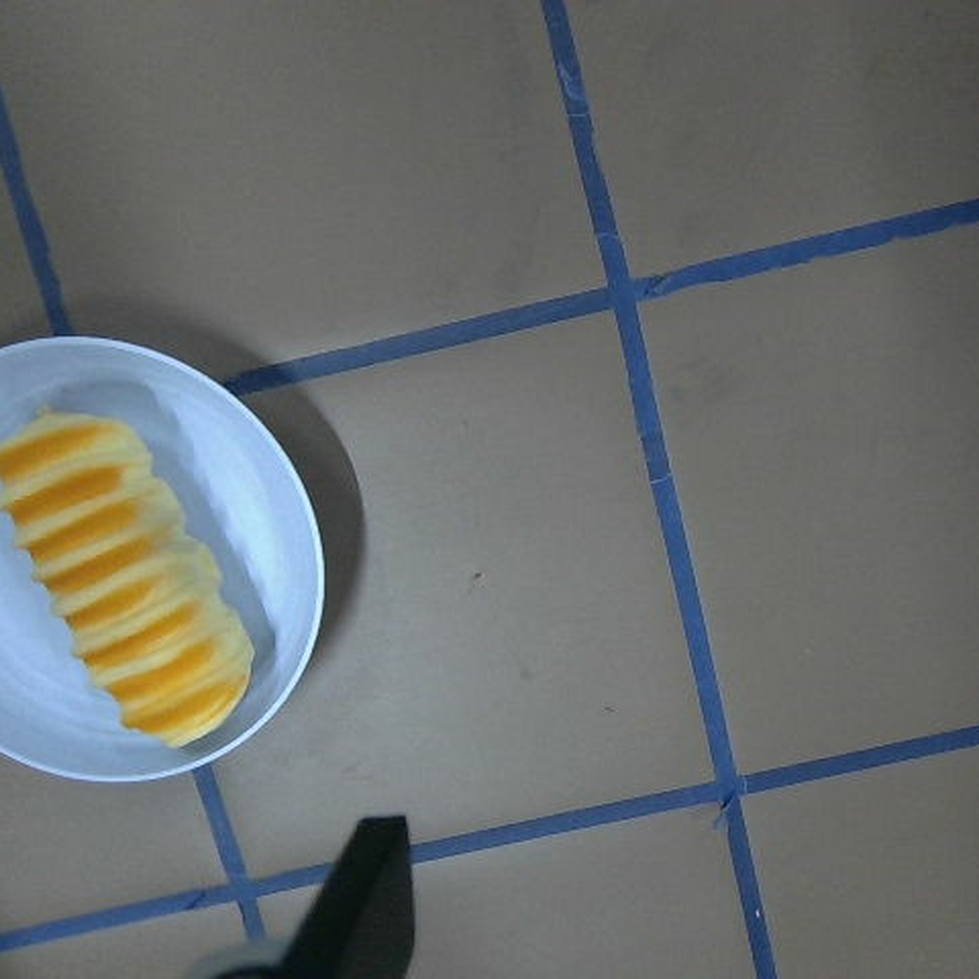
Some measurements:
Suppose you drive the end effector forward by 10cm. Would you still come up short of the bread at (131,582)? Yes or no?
yes
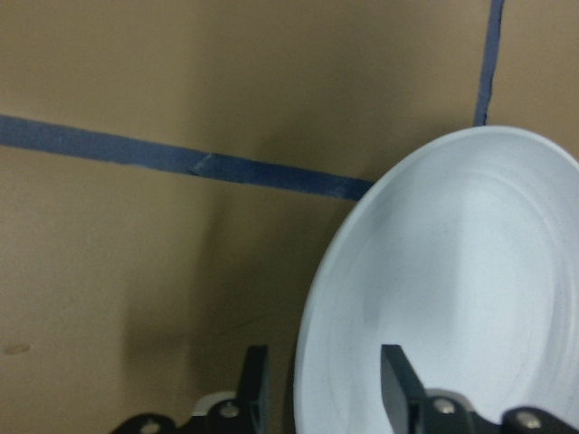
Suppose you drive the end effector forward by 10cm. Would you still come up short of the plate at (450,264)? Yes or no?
no
